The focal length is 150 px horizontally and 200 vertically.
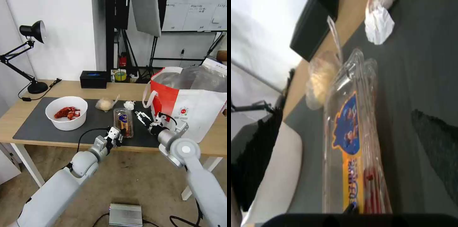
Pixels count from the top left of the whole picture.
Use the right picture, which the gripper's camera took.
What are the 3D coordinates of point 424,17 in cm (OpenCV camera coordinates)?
(11.3, -10.2, 22.6)

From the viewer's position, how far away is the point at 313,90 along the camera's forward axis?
1.169 feet

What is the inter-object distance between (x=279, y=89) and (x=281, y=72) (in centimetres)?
14.8

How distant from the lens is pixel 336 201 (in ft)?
0.65

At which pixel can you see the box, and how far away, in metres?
(349,125), 0.220 metres

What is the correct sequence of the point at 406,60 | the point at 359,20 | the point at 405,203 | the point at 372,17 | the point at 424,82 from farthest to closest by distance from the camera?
the point at 359,20, the point at 372,17, the point at 406,60, the point at 424,82, the point at 405,203

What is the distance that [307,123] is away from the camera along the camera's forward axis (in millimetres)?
441

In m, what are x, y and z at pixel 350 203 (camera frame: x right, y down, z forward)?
(0.007, 0.077, 0.175)

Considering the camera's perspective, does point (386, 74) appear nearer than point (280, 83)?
Yes

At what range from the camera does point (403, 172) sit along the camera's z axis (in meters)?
0.18

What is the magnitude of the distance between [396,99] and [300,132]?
32.0 centimetres

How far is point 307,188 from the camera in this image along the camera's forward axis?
33.1cm

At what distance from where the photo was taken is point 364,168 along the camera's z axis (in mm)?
176

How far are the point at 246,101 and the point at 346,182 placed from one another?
114.7 cm

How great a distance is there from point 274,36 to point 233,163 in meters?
0.81

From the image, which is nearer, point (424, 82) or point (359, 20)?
point (424, 82)

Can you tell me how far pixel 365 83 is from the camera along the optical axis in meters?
0.24

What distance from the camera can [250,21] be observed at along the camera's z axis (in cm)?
70.5
